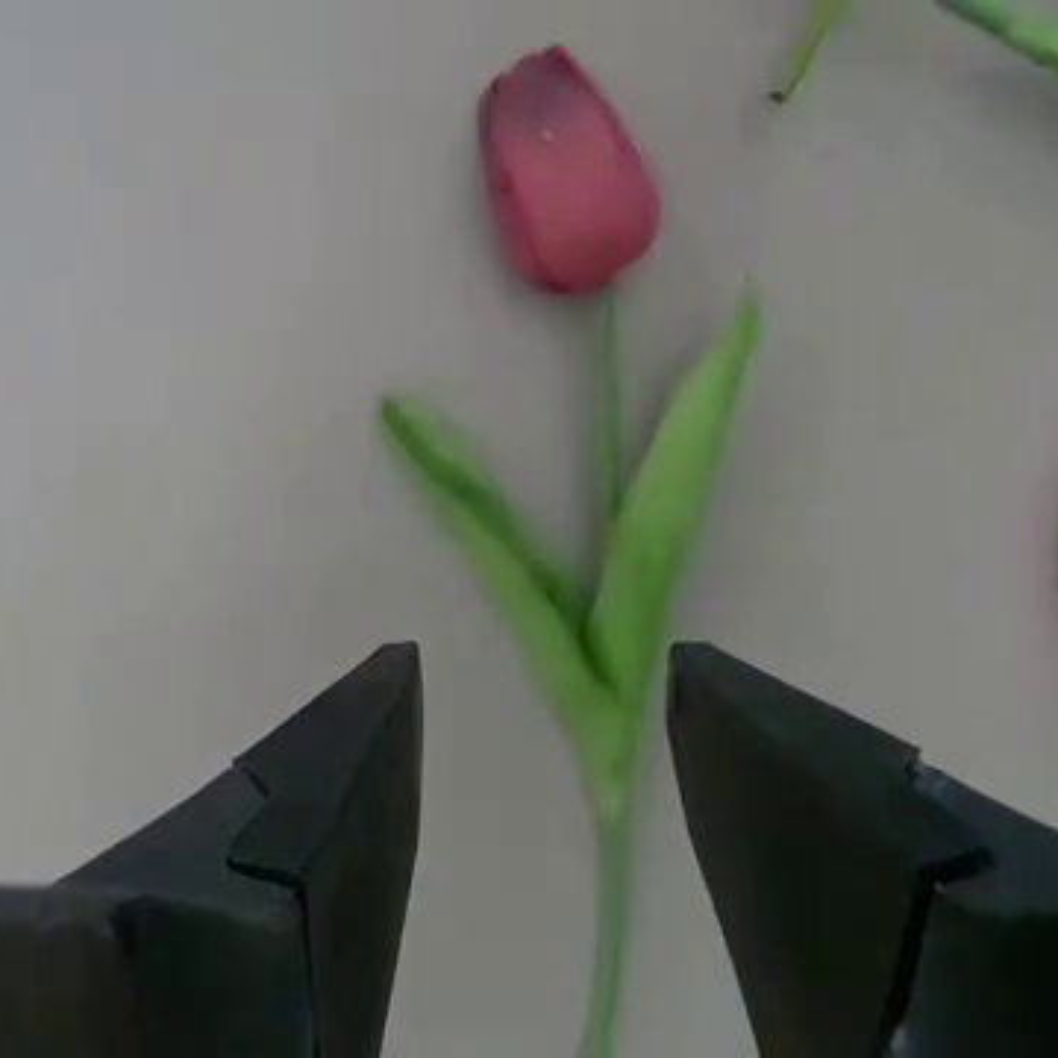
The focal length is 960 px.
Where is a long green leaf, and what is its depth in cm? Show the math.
Location: (665, 504)
Edges: (608, 683), (714, 341)
Size in pixels = √((714 - 608)² + (683 - 341)²) = 358 px
Real size ≈ 7.7 cm
Depth = focal length · real size / size in pixels = 960 · 7.7 / 358 = 20.6 cm
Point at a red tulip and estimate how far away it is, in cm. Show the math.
Location: (565, 174)
Edges: (507, 72), (611, 280)
Size in pixels = √((611 - 507)² + (280 - 72)²) = 233 px
Real size ≈ 4.4 cm
Depth = focal length · real size / size in pixels = 960 · 4.4 / 233 = 18.1 cm
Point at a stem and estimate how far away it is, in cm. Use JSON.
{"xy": [612, 824], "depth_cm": 21.9}
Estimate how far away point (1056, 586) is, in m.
0.24
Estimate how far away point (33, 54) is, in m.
0.19
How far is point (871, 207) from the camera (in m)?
0.22
